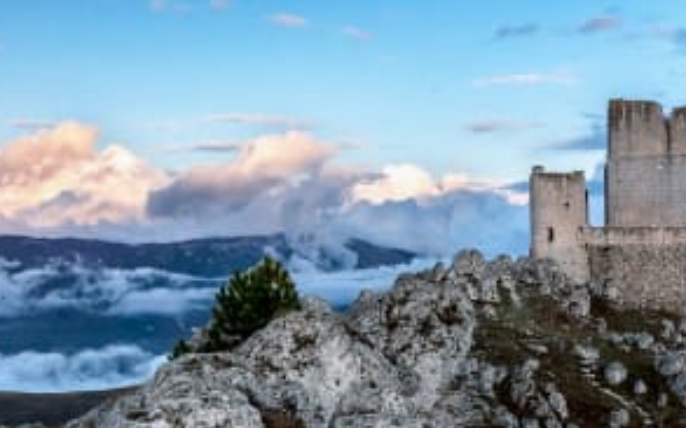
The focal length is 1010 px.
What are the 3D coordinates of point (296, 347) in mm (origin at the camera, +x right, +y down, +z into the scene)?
(-1123, 3243, 24425)

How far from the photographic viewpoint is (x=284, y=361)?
23988 mm

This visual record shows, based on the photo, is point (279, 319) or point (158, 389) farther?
point (279, 319)

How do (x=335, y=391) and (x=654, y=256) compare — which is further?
(x=654, y=256)

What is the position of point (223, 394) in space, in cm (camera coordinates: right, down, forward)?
(-217, 330, 1844)

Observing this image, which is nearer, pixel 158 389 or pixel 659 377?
pixel 158 389

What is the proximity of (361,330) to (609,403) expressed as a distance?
34.3 feet

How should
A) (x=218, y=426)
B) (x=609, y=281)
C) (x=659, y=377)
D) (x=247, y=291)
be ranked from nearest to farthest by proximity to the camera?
(x=218, y=426), (x=247, y=291), (x=659, y=377), (x=609, y=281)

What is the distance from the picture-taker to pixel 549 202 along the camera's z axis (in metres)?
54.5

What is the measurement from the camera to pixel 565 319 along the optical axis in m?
47.4

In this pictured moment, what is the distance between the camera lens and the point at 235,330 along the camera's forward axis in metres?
35.5

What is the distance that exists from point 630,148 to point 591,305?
9867mm

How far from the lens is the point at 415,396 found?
37863 millimetres

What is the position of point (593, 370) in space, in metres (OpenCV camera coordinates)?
(10.71, 6.72, 42.65)

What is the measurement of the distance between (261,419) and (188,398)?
60.1 inches

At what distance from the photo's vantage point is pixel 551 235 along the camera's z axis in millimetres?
54365

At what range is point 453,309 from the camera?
42072 millimetres

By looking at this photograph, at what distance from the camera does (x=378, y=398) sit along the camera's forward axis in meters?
23.5

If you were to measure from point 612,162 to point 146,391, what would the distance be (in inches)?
1624

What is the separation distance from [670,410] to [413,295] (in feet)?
38.8

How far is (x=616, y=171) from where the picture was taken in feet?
181

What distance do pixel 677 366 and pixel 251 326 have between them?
20.0 m

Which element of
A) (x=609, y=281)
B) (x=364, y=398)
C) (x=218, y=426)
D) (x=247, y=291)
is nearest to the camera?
(x=218, y=426)
